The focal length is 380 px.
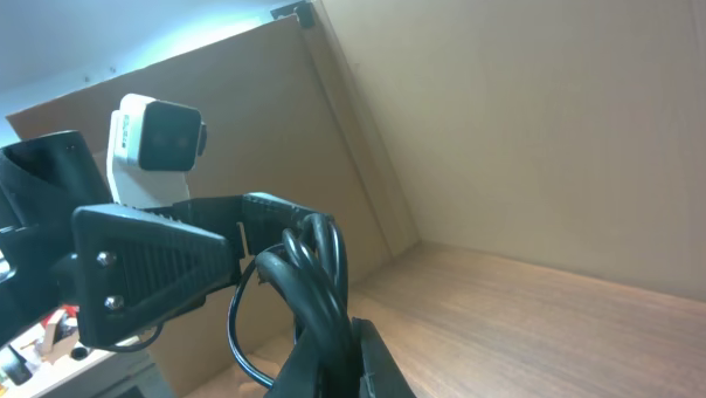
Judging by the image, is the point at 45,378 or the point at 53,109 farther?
the point at 45,378

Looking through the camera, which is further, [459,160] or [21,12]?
[21,12]

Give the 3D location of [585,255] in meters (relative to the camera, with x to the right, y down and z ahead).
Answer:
(0.431, 0.105, 0.711)

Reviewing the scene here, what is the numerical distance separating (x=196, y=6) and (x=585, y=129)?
204.8cm

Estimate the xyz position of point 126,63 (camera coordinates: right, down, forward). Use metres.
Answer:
(-1.173, -0.700, 1.916)

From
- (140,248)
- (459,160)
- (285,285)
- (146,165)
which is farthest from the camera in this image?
(459,160)

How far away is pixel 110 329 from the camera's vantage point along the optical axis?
0.169m

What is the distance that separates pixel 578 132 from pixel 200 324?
0.887 meters

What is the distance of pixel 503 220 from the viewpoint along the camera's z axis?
842 mm

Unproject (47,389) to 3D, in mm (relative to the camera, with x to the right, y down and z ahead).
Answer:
(-1298, 806, 1560)

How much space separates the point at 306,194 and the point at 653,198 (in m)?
0.728

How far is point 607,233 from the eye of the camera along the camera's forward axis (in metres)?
0.654

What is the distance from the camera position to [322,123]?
103.3 cm

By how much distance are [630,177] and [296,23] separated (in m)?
0.838

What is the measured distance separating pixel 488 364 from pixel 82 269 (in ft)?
2.012

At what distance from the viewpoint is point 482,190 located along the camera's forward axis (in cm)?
85.1

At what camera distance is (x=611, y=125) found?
565 mm

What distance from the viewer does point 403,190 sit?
111.3 cm

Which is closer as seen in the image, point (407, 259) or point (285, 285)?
point (285, 285)

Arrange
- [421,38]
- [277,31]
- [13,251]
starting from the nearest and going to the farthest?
[13,251] < [421,38] < [277,31]

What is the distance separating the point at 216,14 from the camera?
2.034 meters

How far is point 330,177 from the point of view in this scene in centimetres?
104.5

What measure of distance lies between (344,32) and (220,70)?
335 mm
